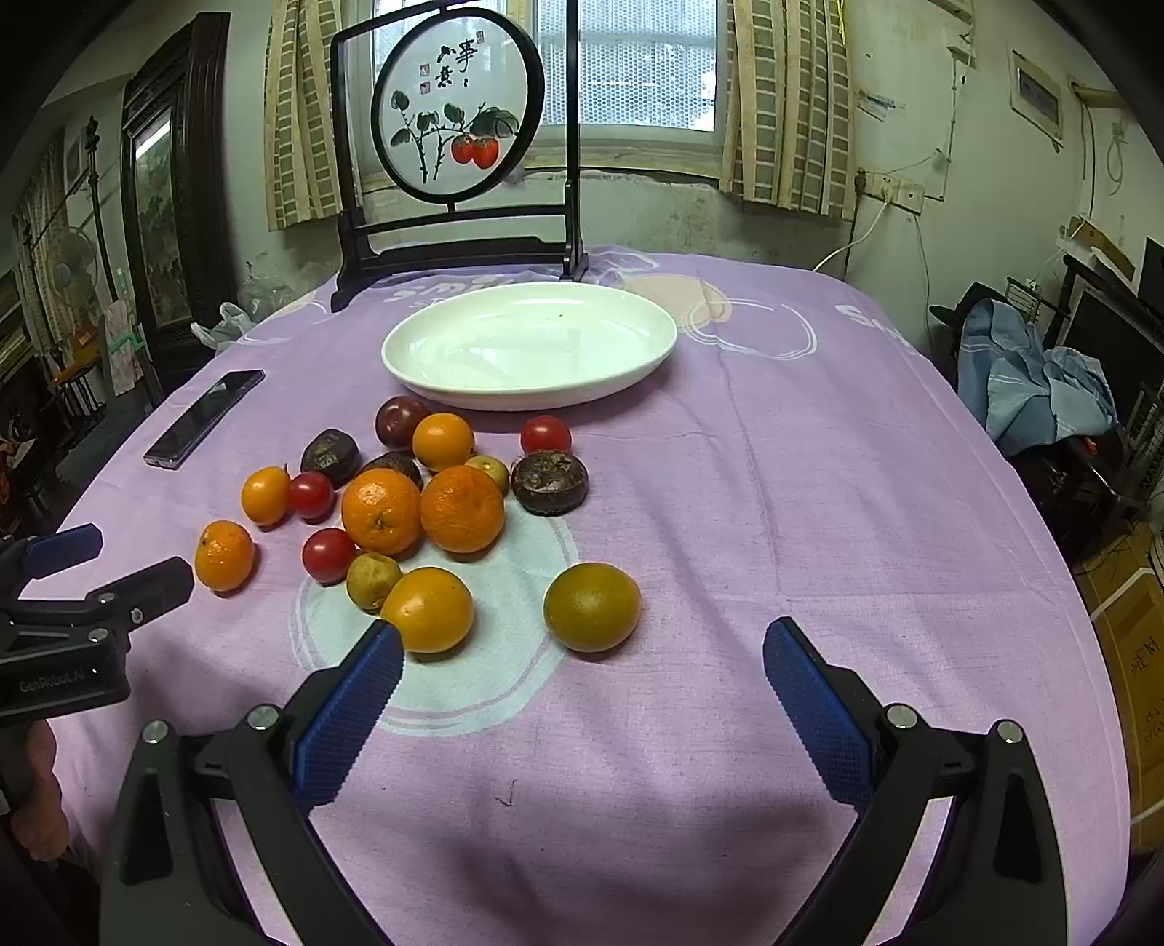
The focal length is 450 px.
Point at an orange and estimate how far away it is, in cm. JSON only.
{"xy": [463, 510], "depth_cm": 21.2}
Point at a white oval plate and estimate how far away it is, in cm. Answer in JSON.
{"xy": [527, 346], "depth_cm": 39.6}
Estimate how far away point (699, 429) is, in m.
0.309
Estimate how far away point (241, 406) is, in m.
0.353
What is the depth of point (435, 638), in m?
0.172
